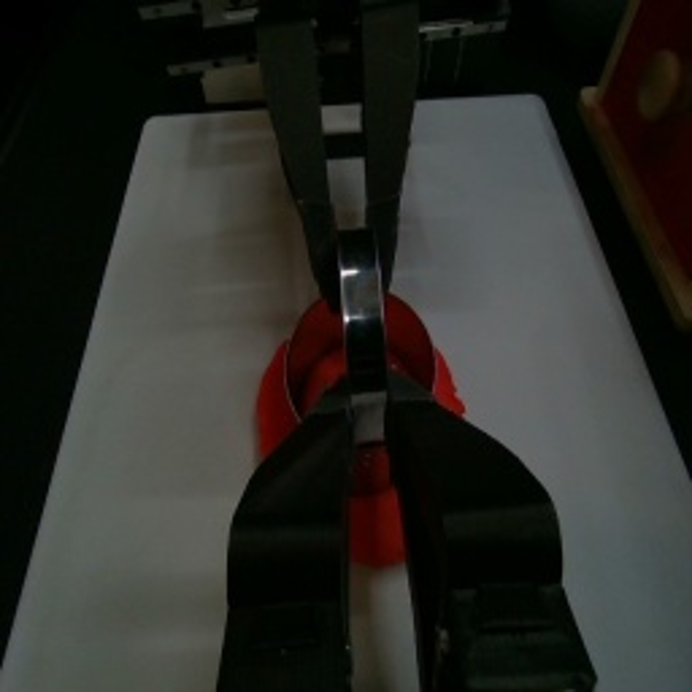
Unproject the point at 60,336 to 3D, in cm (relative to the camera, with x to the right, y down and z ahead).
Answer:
(-14.0, -0.3, 20.5)

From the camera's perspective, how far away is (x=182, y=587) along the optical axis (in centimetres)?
15.4

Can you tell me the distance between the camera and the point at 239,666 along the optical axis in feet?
0.212

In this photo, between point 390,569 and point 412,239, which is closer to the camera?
point 390,569

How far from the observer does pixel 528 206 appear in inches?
9.75

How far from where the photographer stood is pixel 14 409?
187 mm

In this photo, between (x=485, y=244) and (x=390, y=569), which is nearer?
(x=390, y=569)

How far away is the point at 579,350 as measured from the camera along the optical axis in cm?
20.2

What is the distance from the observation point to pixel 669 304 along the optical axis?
0.209 m

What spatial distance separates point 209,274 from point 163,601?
0.121m

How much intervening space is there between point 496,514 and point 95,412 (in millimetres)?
178

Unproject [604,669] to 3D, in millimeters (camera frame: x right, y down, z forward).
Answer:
(87, 83, 143)

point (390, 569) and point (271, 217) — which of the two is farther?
point (271, 217)

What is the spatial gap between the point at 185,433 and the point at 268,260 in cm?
8.2

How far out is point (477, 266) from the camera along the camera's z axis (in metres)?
0.226

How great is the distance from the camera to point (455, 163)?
26.5cm

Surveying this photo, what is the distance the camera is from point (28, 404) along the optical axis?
18.8 cm

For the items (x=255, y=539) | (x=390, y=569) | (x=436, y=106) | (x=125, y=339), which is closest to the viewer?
(x=255, y=539)

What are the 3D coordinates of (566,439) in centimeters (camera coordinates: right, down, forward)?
(9.4, 3.1, 18.1)

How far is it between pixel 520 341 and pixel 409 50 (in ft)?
0.365

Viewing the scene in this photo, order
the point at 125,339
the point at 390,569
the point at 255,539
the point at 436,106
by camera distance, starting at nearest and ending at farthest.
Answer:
the point at 255,539 < the point at 390,569 < the point at 125,339 < the point at 436,106

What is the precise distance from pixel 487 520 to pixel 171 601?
0.128 metres

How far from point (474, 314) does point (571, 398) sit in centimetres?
5.2
